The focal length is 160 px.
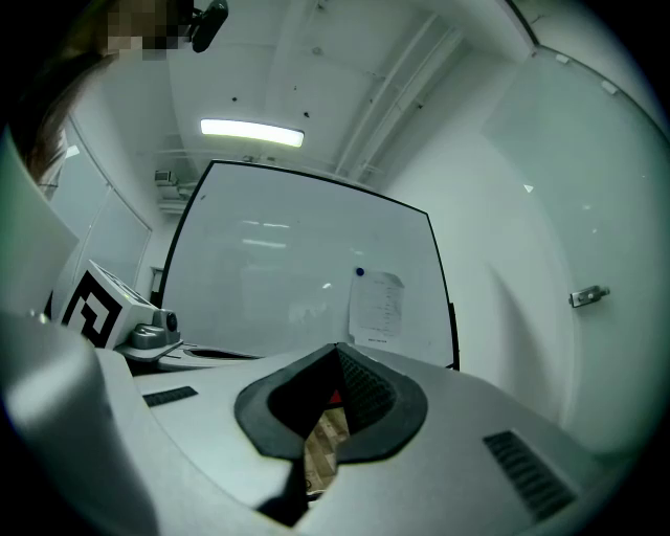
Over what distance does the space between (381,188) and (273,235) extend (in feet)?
7.260

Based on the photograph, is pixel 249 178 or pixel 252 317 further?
pixel 249 178

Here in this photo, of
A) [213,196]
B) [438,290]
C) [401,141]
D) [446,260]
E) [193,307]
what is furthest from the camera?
[401,141]

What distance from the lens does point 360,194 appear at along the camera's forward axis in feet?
2.395

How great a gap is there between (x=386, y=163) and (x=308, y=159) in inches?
50.58

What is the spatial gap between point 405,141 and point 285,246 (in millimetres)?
2279

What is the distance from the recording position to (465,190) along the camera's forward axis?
1.011 metres

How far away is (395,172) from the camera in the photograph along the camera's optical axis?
75.46 inches

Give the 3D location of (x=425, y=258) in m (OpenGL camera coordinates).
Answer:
(0.461, 0.045, -0.758)

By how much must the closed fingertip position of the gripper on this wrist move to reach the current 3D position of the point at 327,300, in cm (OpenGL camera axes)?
(-2.4, -5.8, -39.8)

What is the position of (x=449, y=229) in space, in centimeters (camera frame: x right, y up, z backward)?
(96.8, 31.8, -117.2)

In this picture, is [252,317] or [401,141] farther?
[401,141]

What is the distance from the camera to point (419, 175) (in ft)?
4.958

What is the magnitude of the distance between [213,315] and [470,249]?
4.999 ft

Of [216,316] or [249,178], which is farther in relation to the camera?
[249,178]

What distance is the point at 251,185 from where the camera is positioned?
536 millimetres

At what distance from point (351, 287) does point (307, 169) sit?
7.941 feet

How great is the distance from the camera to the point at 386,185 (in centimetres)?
209.6

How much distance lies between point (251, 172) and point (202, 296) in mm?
514

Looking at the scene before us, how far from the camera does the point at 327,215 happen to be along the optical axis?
616 millimetres

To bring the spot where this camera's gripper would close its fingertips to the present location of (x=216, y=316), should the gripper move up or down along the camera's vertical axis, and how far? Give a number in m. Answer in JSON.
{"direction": "down", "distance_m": 0.088}

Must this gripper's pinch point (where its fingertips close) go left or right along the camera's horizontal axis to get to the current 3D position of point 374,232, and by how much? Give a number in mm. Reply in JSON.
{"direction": "right", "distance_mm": 172}

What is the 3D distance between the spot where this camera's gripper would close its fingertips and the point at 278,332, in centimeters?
37.9

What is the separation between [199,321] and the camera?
349mm

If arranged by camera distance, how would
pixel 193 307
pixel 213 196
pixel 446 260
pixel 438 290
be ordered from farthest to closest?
1. pixel 446 260
2. pixel 438 290
3. pixel 213 196
4. pixel 193 307

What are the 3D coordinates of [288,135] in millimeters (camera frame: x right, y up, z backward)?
(-515, 1403, -1366)

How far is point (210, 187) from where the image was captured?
47.2 cm
